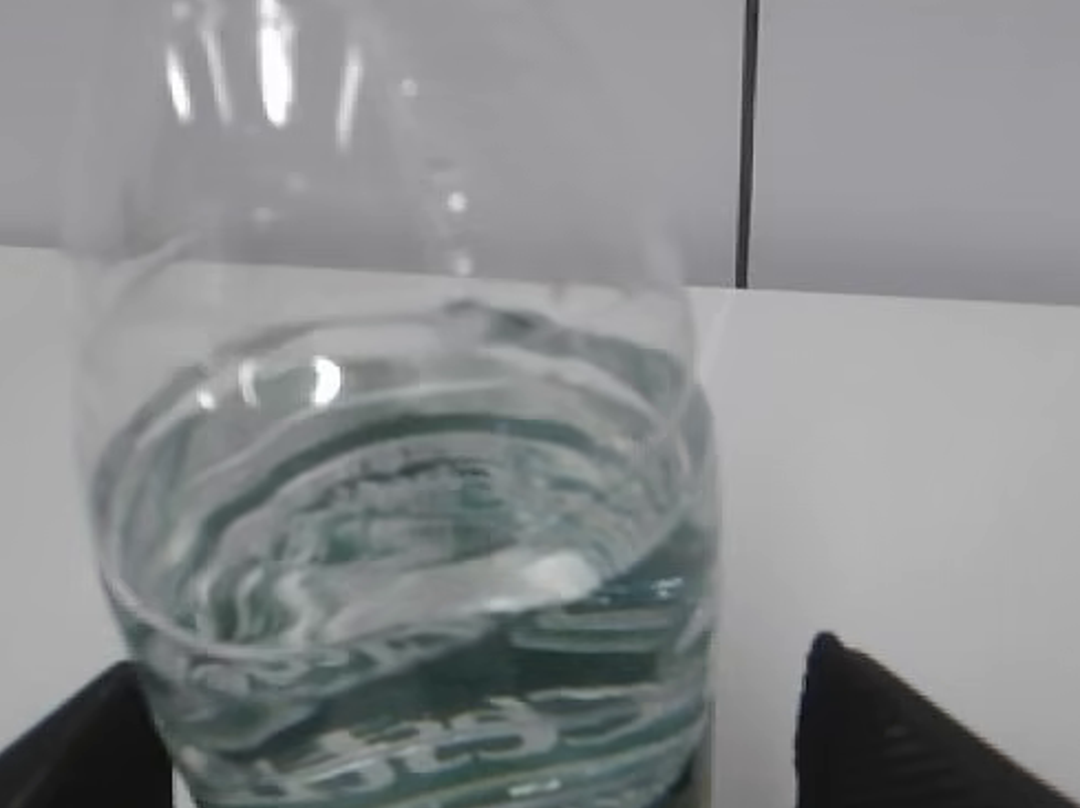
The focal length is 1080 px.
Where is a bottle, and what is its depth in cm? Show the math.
Location: (405, 502)
Edges: (93, 525), (714, 525)
Span in the image = 714 - 93 = 621 px
Real span ≈ 15.8 cm
Depth = focal length * real span / span in the image = 1080 * 15.8 / 621 = 27.5 cm
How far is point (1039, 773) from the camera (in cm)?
19.4
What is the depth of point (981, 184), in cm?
32.1
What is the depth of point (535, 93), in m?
0.346
